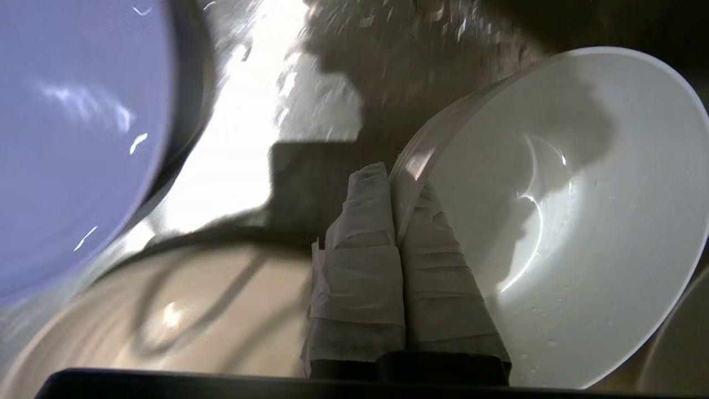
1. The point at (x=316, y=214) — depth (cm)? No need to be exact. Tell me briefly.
The point at (x=316, y=214) is at a depth of 17 cm.
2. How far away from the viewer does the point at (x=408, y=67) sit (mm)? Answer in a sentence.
The point at (x=408, y=67) has a depth from the camera of 168 mm.
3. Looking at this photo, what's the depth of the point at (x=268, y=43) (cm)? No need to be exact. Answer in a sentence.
Measured from the camera, the point at (x=268, y=43) is 16 cm away.
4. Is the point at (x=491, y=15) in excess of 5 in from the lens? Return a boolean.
True
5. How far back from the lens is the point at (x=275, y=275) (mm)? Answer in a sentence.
The camera sees the point at (x=275, y=275) at a depth of 168 mm.
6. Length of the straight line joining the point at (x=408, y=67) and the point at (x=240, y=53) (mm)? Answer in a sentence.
The point at (x=240, y=53) lies at a distance from the point at (x=408, y=67) of about 77 mm.
